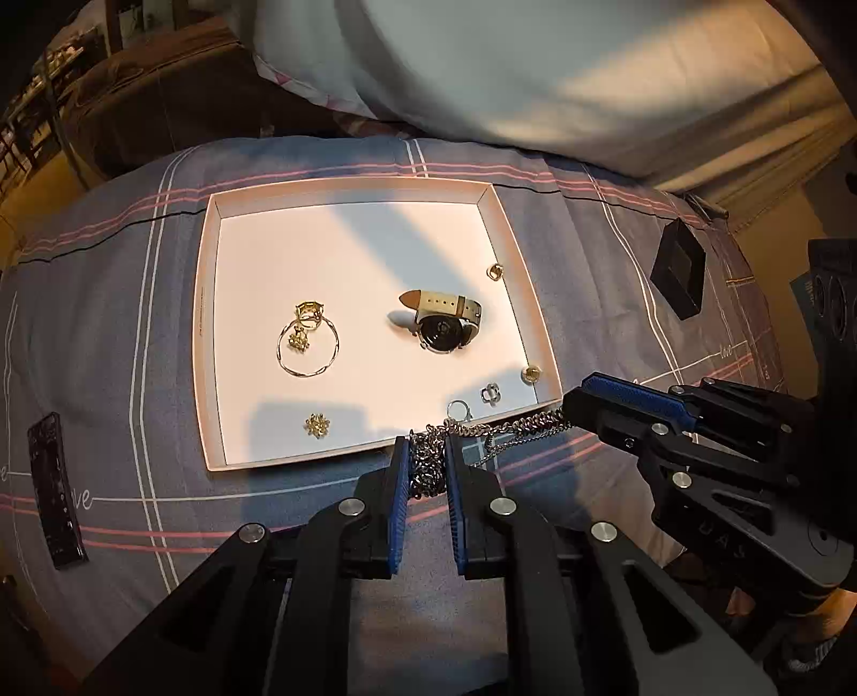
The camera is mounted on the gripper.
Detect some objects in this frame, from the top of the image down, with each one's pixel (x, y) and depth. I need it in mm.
white shallow box: [351, 246]; 291 mm
black box: [678, 272]; 439 mm
wristwatch: [445, 323]; 284 mm
gold ring: [531, 374]; 303 mm
silver ring: [490, 394]; 293 mm

